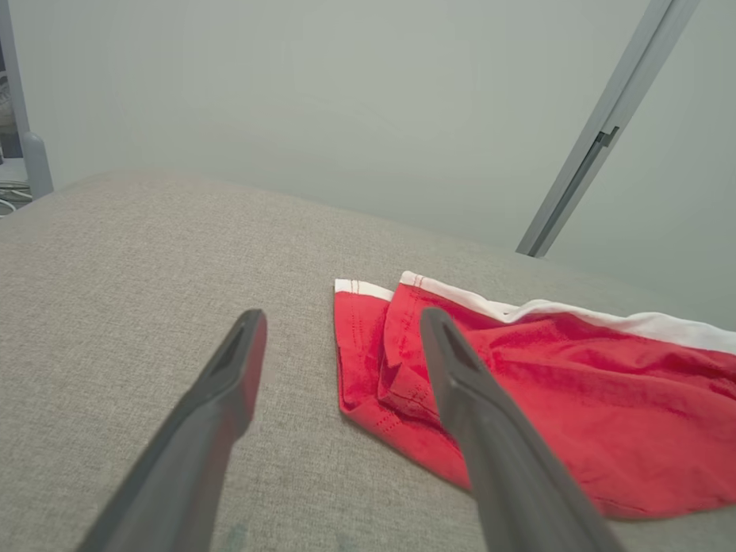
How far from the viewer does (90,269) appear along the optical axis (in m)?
0.264

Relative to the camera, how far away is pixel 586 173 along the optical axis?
69.7 centimetres

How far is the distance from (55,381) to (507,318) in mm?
276

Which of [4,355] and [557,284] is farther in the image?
[557,284]

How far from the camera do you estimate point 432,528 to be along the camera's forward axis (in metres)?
0.182

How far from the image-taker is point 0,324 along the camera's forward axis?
0.210 metres

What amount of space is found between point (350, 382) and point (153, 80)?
2.068 ft

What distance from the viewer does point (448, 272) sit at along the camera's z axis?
37.2 centimetres

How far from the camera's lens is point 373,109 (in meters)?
0.631

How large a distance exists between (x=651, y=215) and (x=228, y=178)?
77.9 centimetres

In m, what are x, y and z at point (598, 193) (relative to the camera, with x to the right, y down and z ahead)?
(0.414, -0.149, 0.716)

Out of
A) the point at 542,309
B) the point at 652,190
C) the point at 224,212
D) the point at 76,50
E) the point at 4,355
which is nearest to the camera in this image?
the point at 4,355

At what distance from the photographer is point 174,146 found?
2.187ft

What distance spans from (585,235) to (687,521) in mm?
633

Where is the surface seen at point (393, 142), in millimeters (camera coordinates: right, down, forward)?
(43, -225, 661)

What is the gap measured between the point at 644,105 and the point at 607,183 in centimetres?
13.4

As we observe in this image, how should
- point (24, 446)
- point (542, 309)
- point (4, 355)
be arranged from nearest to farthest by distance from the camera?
1. point (24, 446)
2. point (4, 355)
3. point (542, 309)

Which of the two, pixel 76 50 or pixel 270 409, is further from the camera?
pixel 76 50

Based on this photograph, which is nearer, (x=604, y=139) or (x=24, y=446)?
(x=24, y=446)

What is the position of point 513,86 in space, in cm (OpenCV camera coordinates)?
(22.7, -29.6, 61.1)

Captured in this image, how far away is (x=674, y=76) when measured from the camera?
1.975 ft

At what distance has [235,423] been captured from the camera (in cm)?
7.7

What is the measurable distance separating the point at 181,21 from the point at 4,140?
974mm
